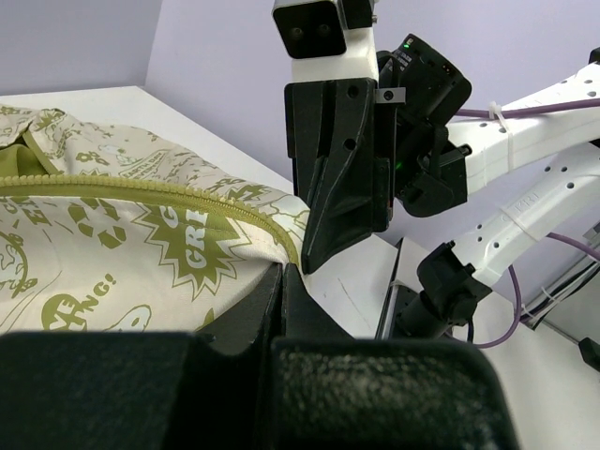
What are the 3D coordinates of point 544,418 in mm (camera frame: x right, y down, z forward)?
(383, 298, 566)

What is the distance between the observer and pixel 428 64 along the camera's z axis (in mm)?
280

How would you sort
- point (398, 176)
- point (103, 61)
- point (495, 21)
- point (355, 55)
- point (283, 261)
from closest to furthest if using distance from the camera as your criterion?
point (283, 261), point (355, 55), point (398, 176), point (495, 21), point (103, 61)

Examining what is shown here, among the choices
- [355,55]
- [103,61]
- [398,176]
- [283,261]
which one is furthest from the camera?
[103,61]

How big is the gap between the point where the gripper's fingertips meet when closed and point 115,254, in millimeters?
77

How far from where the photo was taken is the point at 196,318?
16.0 cm

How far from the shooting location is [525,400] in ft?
1.900

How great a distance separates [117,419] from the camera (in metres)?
0.029

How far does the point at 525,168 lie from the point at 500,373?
371 mm

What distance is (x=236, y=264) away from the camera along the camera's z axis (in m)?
0.156

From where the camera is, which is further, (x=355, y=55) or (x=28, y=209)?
(x=355, y=55)

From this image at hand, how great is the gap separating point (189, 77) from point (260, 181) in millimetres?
296

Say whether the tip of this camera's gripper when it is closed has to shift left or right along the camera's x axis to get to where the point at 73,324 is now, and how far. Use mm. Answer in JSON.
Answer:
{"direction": "left", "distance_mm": 90}

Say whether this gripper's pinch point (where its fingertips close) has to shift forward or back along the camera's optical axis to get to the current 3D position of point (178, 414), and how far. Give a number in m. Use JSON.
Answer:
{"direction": "back", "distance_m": 0.117}

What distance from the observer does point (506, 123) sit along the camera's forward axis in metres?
0.351

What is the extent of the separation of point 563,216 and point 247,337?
0.469m

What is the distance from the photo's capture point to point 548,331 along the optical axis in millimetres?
809

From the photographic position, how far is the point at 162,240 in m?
0.159

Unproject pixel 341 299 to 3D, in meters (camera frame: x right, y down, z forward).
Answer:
(0.067, 0.111, 0.567)

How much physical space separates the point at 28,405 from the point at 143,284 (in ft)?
0.467

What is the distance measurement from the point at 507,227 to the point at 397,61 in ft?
0.896

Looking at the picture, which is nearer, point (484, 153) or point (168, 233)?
point (168, 233)

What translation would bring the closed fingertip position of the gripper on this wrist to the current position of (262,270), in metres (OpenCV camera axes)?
(-0.009, 0.000, 0.005)

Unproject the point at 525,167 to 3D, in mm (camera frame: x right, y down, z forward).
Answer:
(422, -112, 675)

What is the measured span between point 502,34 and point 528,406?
23.65 inches

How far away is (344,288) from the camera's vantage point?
59.5 centimetres

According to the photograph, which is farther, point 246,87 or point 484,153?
point 246,87
